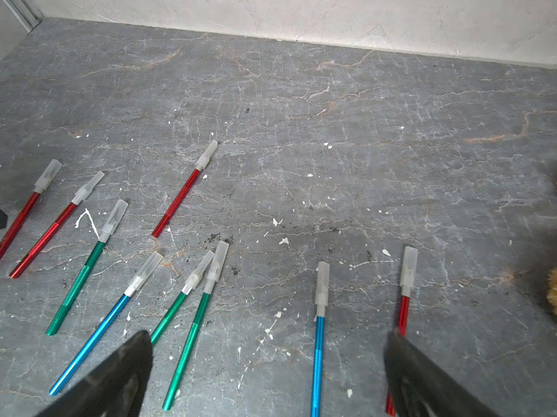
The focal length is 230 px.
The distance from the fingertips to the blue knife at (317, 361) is 0.146 m.
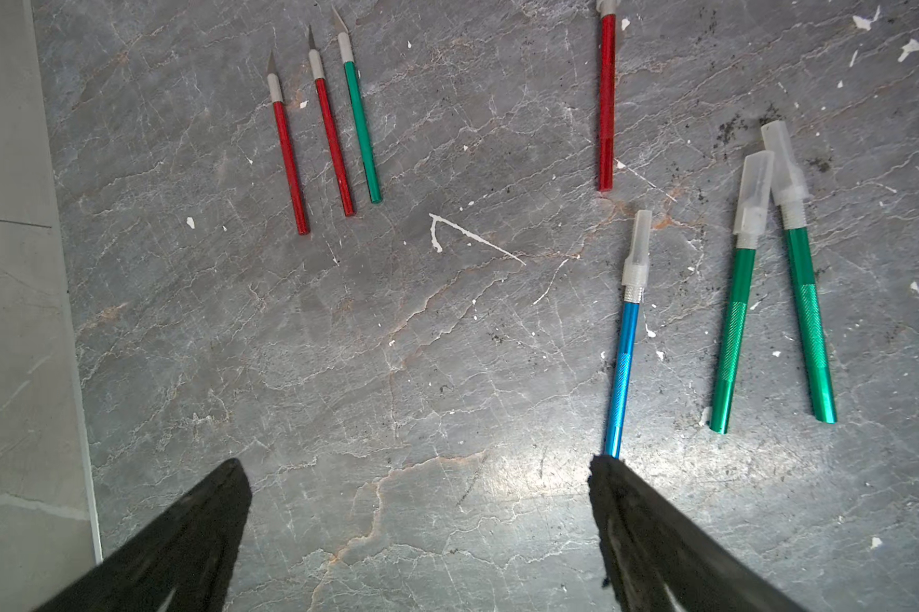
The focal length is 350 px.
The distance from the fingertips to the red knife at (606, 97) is 0.217 m.
